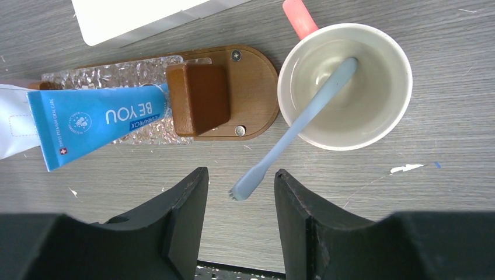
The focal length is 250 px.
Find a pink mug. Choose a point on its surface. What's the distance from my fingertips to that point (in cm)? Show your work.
Where the fingertips would meet: pixel (239, 173), depth ~ 14.9 cm
Pink mug: pixel (361, 115), depth ~ 20.7 cm
Ahead = object depth - fingertip depth = 20.7 - 14.9 = 5.8 cm
Right of the fingertips ~ 10.0 cm
Down from the fingertips ~ -4.1 cm
Straight-line distance = sqrt(ahead**2 + right**2 + down**2) = sqrt(5.8**2 + 10.0**2 + (-4.1)**2) = 12.3 cm
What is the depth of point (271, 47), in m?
0.268
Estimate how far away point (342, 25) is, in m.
0.150
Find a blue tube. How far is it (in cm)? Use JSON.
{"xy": [84, 118], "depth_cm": 15.6}
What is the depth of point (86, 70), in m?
0.237
